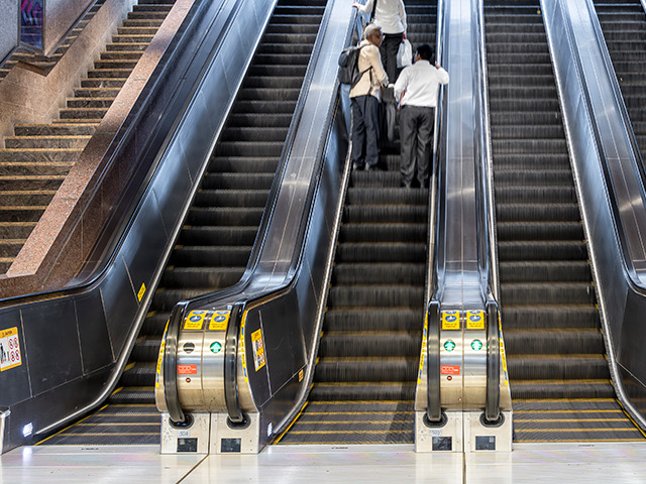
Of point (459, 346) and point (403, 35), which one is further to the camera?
point (403, 35)

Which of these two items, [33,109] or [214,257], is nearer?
[214,257]

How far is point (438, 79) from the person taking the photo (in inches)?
330

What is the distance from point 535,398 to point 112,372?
3.00m

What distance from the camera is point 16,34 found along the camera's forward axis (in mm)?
10364

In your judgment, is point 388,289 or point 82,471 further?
point 388,289

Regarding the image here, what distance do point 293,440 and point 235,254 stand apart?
2751 mm

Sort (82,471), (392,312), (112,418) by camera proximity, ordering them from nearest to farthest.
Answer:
(82,471) < (112,418) < (392,312)

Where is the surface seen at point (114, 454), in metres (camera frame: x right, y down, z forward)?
(-1.12, 1.16, 4.95)

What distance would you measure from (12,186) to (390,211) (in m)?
3.50

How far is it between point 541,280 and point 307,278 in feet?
6.76

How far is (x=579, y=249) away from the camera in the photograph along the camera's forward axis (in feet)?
24.5

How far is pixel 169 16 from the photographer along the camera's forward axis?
1006cm

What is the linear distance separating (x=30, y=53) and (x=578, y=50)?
608 centimetres

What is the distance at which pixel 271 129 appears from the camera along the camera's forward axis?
9.36m

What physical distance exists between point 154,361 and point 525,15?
797 centimetres

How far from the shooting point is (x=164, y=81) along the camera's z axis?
8462 mm

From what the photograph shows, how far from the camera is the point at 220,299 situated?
5296 millimetres

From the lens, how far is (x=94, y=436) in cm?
544

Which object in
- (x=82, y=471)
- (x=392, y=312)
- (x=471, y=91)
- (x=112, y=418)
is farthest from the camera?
(x=471, y=91)

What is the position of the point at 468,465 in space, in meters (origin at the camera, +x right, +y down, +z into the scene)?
(0.75, 1.16, 4.41)

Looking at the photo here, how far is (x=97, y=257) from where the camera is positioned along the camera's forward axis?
22.2 ft

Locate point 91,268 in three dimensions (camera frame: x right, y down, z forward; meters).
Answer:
(-1.65, 0.19, 6.62)
